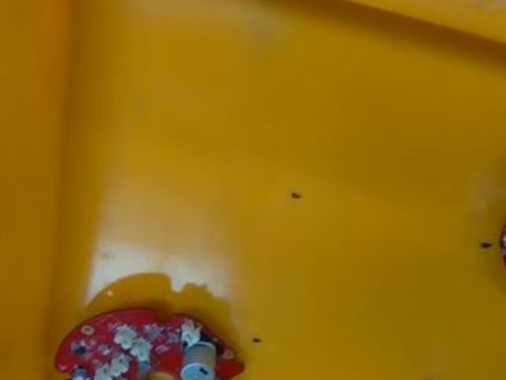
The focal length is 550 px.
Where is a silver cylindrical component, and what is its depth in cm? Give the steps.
Position in the image: (200, 362)
Endpoints: (183, 364), (215, 364)
Size in the image = 215 - 183 = 32 px
Actual size ≈ 1.5 cm
Depth = focal length · actual size / size in the image = 550 · 1.5 / 32 = 25.8 cm
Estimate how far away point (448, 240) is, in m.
0.262
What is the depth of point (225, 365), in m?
0.282
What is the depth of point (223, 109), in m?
0.238
